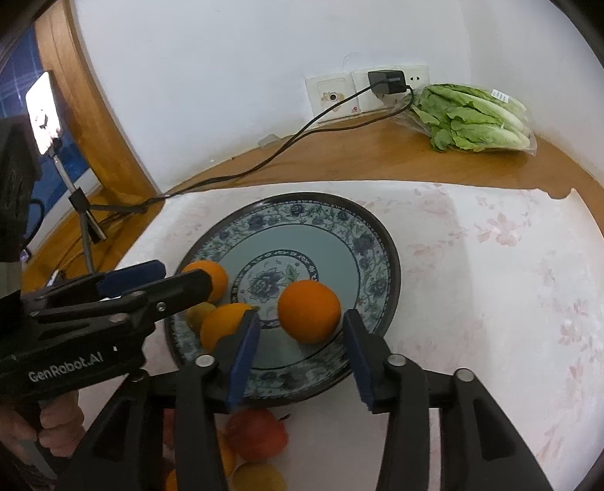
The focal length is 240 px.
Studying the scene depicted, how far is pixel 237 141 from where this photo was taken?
386 millimetres

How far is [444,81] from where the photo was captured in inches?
14.01

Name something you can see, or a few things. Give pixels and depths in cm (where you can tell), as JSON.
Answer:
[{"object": "yellowish fruit", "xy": [196, 313], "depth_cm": 14.0}, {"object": "orange", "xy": [212, 275]}, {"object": "red apple", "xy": [256, 435], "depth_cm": 8.2}, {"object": "plugged-in charger cable", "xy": [294, 138]}, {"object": "yellow fruit", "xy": [258, 477]}, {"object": "blue-patterned plate", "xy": [383, 242], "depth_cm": 15.1}]

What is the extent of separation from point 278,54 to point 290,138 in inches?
6.32

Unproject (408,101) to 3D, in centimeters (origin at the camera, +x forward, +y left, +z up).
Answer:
(28.0, -15.7, 21.7)

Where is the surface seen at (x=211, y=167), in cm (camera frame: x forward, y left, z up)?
(40.3, 16.9, 14.8)

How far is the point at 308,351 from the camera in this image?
127mm

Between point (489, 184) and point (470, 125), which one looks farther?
point (470, 125)

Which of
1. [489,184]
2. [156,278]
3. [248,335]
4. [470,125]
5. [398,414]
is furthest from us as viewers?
[470,125]

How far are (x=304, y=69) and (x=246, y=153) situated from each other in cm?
18.7

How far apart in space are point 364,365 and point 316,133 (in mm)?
377

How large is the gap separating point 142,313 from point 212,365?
40 mm

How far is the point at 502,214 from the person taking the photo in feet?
0.51

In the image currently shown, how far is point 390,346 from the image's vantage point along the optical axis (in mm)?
120

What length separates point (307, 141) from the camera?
35.6 centimetres

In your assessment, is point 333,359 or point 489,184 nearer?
point 333,359

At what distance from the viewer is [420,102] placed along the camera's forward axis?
266mm

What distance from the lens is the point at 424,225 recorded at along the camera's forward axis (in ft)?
0.57
